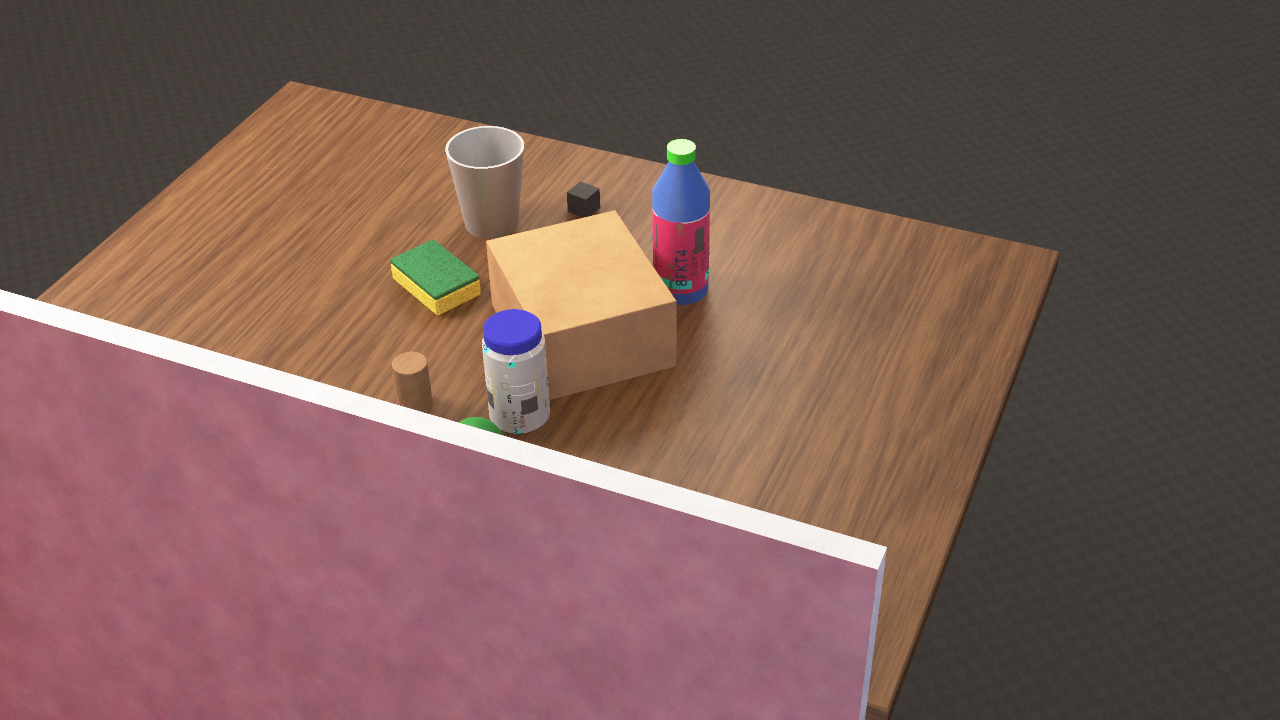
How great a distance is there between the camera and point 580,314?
1565 mm

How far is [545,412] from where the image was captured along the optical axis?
155.8cm

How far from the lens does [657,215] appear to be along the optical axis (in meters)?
1.656

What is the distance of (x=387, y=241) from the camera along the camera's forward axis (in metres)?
1.817

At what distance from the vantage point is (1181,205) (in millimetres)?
3061

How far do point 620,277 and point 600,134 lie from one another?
1.727 meters

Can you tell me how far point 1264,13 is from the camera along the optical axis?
3.656 m

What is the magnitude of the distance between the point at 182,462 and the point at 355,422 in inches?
7.70

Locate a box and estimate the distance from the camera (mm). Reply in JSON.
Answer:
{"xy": [587, 300], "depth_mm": 1583}

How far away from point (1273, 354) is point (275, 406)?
2.118 meters

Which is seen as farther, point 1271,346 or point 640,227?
point 1271,346

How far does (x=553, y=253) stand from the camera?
1.645 metres

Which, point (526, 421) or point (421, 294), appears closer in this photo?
point (526, 421)

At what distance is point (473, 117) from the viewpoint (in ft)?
10.999

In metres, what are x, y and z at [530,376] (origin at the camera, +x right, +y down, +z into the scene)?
(-0.107, 0.016, 1.511)

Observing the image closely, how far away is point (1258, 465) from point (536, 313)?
4.791 ft

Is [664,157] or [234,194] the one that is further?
[664,157]

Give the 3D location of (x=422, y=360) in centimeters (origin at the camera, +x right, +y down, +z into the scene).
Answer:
(-21.9, 0.1, 156.2)

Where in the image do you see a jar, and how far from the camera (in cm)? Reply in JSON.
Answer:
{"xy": [515, 371], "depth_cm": 150.1}
